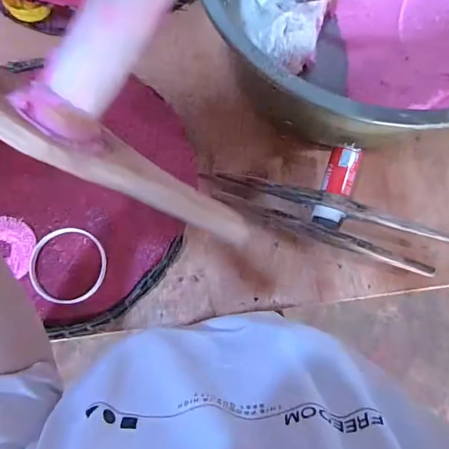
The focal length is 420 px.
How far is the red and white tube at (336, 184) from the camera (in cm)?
50.3
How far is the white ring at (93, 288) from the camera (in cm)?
49.6
